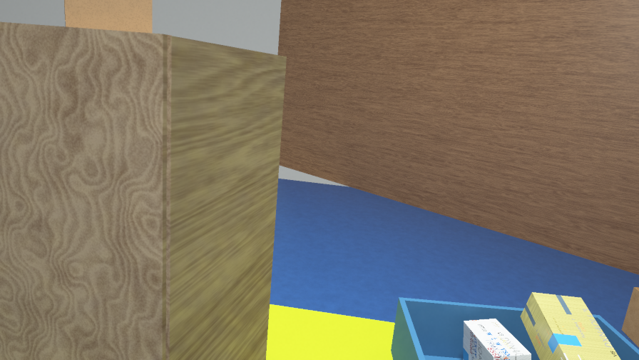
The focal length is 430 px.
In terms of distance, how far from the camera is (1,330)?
1.327 feet

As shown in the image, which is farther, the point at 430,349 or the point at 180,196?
the point at 430,349

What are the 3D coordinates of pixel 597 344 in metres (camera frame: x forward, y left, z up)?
(0.675, -0.436, -0.258)

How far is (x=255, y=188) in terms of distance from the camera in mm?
480

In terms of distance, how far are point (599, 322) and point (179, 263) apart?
0.84 m

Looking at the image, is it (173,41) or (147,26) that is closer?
(173,41)

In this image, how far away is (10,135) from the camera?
352 millimetres

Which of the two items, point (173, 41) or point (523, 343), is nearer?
point (173, 41)

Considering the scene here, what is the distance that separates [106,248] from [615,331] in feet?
2.88

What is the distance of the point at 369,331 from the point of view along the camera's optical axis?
0.94m

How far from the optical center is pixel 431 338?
2.814 ft

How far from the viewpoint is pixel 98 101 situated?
32.1cm

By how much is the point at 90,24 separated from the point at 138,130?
0.14 meters

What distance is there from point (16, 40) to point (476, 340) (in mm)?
774

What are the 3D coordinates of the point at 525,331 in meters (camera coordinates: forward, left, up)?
(0.851, -0.409, -0.300)

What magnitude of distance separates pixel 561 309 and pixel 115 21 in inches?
30.72

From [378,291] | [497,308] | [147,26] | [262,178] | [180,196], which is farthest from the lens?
[378,291]

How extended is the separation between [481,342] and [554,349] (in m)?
0.11

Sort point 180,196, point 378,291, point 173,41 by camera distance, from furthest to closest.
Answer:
point 378,291, point 180,196, point 173,41

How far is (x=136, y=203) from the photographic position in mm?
330

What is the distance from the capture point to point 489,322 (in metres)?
0.81

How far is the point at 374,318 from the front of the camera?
2.44 m

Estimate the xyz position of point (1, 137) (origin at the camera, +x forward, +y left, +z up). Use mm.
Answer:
(355, 262, 35)
